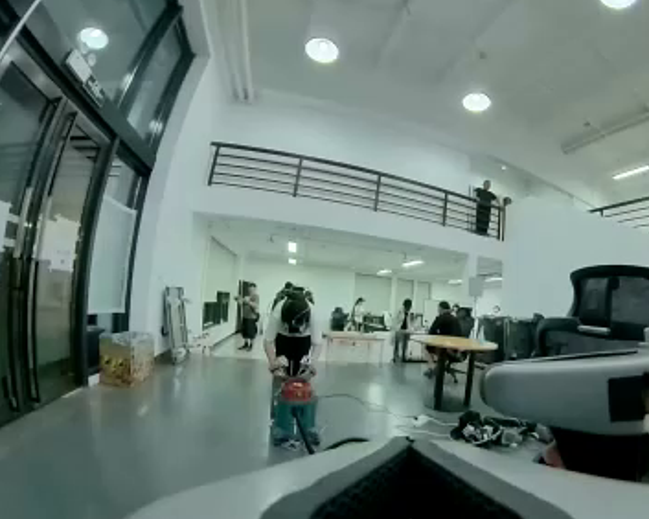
**Question:** Give a pixel on a vacuum, and its distance along the optical axis in feet. It may not be in the frame, in which case answer "None".
**Answer:** (298, 392), 6 feet

**Question:** Would you say pixel (412, 380) lies more than 10 feet from where the camera is? Yes or no?
**Answer:** Yes.

